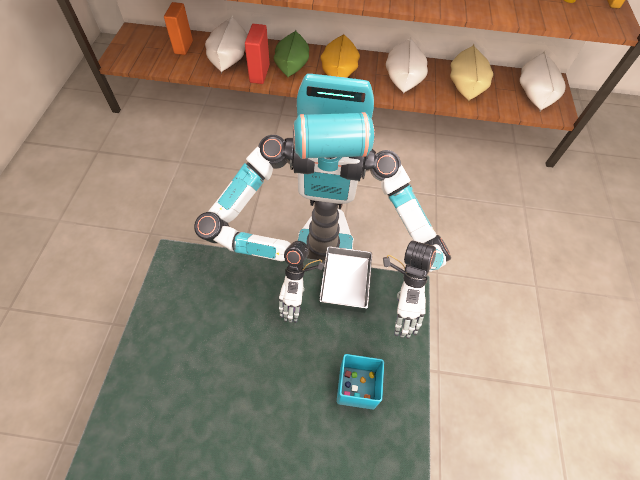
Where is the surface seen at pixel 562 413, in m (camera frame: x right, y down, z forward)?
(1.250, 0.895, 2.141)

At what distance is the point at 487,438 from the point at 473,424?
86mm

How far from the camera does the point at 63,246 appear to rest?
2.544 meters

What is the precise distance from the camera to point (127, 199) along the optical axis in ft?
9.003

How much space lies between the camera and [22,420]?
80.04 inches

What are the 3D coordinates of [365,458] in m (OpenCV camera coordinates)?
(0.142, 0.683, 1.297)

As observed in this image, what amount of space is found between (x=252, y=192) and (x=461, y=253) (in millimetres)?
1639

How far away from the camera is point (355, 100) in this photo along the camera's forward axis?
51.29 inches

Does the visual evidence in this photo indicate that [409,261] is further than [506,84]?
No

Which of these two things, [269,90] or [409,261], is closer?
[409,261]

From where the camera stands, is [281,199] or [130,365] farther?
[281,199]

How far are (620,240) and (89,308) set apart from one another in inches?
130.28

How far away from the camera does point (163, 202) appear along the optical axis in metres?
2.742

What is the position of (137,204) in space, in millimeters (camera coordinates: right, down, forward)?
(-1198, -233, 2726)

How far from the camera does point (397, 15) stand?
7.403 ft

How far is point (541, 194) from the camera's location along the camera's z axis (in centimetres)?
289.3

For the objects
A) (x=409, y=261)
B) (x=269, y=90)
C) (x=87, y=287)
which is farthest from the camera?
(x=269, y=90)

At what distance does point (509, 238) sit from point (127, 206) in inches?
98.28

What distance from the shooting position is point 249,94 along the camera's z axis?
332.1cm

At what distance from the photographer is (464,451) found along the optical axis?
6.666 feet

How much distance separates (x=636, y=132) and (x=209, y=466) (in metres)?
3.772

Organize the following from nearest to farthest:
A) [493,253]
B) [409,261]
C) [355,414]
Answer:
1. [409,261]
2. [355,414]
3. [493,253]

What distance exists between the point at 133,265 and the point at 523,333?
2311 millimetres
